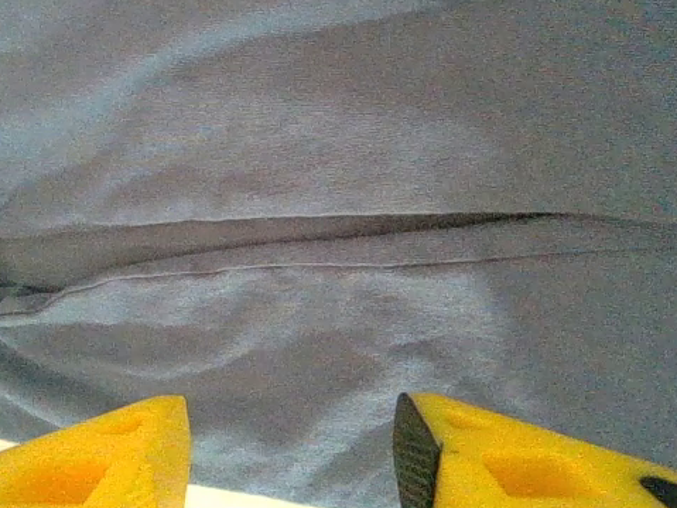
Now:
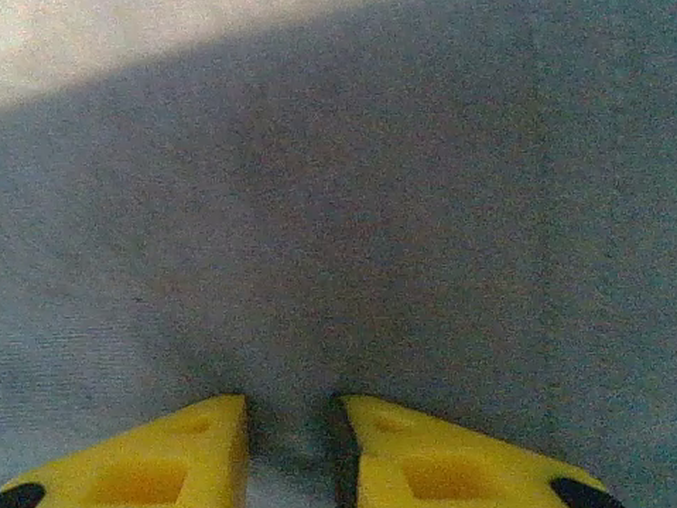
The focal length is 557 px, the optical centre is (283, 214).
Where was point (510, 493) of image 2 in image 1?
on the gripper
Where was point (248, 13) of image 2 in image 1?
out of view
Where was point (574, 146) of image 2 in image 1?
out of view
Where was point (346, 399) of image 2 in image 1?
on the gripper
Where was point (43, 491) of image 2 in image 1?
on the gripper
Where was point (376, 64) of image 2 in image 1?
out of view
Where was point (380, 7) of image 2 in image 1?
out of view
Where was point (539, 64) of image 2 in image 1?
out of view
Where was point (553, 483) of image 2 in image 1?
on the gripper
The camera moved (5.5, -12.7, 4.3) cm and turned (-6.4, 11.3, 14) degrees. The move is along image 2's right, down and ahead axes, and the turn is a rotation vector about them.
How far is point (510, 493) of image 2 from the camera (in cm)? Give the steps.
Same point in image 1: it moves with the camera, so can't triangulate
Depth by eye ≈ 6.0 cm
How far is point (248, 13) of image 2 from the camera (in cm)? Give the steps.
Same point in image 1: out of view, so can't triangulate
Depth by eye ≈ 6.7 cm
